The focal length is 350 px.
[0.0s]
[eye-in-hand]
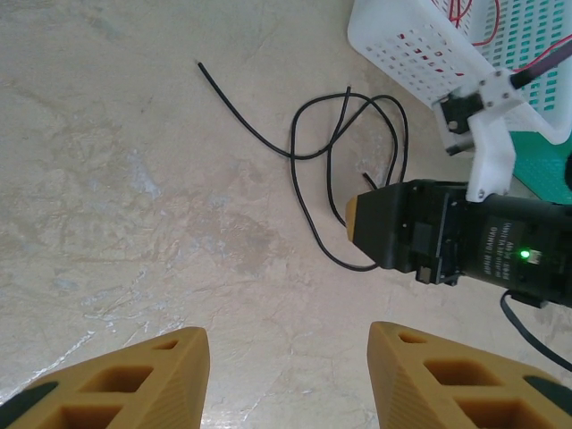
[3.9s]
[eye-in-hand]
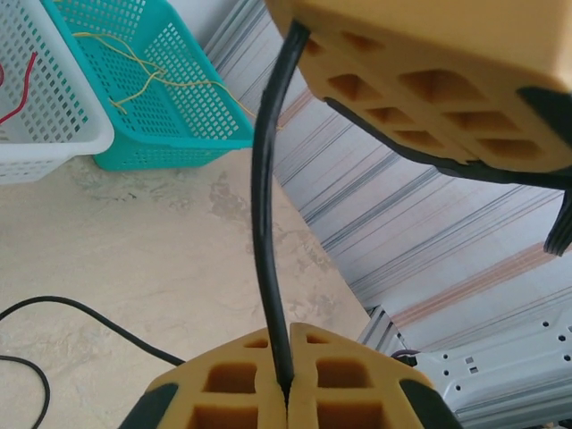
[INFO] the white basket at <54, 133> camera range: 379 millimetres.
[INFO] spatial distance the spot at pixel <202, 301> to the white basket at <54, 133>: 261 millimetres.
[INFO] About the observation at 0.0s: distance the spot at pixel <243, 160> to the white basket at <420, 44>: 172 millimetres.
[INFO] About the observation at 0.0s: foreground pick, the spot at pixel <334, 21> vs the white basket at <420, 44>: The white basket at <420, 44>.
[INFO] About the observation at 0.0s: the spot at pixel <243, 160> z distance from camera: 269 millimetres.
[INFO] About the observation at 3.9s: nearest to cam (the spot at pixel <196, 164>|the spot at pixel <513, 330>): The spot at pixel <513, 330>.
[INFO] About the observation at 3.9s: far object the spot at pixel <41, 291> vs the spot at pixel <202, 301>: The spot at pixel <202, 301>.
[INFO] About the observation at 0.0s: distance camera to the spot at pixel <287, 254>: 284 millimetres.
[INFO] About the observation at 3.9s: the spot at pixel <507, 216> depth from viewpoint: 632 millimetres.
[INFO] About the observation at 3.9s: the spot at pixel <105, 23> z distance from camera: 593 millimetres.
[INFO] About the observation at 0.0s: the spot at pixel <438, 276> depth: 207 millimetres.
